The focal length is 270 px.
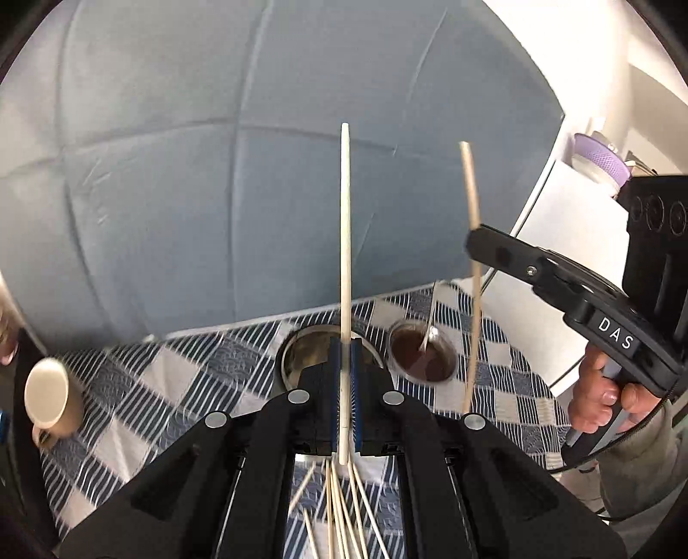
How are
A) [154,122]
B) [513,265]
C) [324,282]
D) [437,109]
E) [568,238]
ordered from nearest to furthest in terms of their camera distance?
[513,265]
[154,122]
[437,109]
[324,282]
[568,238]

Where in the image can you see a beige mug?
[50,396]

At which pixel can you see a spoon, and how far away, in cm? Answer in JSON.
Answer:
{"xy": [427, 335], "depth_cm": 48.0}

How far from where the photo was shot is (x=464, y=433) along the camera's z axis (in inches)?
2.39

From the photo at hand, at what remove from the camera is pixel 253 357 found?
38.4 centimetres

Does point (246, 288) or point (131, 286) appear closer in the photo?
point (131, 286)

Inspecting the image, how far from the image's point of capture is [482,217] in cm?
55.7

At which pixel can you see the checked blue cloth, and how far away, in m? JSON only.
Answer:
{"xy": [181, 387], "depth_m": 0.304}

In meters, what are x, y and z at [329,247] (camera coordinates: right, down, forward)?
(-0.019, -0.049, 0.392)

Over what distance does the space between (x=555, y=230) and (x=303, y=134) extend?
798 millimetres

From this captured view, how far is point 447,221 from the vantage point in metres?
0.496

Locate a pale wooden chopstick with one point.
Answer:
[345,224]

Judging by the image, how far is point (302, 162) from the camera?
0.905ft

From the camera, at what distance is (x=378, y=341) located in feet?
1.585

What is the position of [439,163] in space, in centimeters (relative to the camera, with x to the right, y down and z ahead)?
(15.5, -18.8, 37.5)

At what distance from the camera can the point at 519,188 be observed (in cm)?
56.1

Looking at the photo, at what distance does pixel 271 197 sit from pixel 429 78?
0.863 feet

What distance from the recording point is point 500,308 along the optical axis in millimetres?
828

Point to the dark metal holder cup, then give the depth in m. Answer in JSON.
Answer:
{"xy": [301, 353], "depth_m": 0.253}

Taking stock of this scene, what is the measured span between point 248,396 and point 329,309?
0.751 feet

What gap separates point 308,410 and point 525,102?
0.636m

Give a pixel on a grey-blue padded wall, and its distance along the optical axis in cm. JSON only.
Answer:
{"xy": [215, 172], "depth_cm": 23.5}

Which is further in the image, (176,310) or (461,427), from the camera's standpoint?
(176,310)
